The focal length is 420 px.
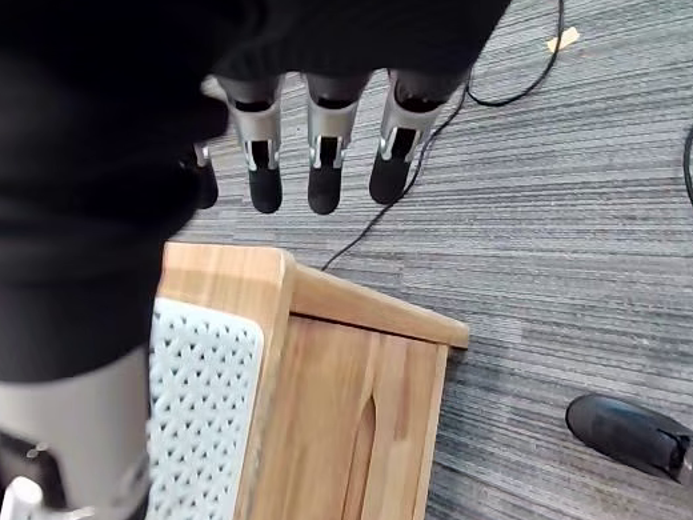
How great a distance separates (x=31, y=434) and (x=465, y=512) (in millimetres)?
636

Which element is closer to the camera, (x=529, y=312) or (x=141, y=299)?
(x=141, y=299)

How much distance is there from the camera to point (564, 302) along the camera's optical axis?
0.576 meters

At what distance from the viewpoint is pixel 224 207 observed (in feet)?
3.246

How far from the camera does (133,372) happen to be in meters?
0.067

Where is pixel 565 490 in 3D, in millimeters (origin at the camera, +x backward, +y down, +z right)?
(-517, 287, 272)

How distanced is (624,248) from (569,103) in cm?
22.9

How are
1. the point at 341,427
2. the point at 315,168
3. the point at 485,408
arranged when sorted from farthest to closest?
1. the point at 485,408
2. the point at 341,427
3. the point at 315,168

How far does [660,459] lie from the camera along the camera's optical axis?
442 millimetres

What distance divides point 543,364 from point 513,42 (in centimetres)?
50.6

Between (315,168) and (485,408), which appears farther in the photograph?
(485,408)

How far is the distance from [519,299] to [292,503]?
0.429 m

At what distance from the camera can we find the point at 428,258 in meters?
0.691

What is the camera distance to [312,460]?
338 millimetres

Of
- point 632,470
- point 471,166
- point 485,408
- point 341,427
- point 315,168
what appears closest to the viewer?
point 315,168

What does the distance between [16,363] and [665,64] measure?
76.1 cm

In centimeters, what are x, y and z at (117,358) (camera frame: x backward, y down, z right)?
(-6.3, 1.6, -3.6)

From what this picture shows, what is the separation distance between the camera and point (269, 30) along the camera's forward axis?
0.062 m

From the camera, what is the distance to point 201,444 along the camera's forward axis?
0.783 ft

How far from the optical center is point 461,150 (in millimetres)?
712

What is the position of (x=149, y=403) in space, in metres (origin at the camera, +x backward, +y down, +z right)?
(-0.075, 0.027, -0.037)

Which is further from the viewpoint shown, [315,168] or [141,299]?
[315,168]

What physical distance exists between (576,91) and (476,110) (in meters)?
0.139
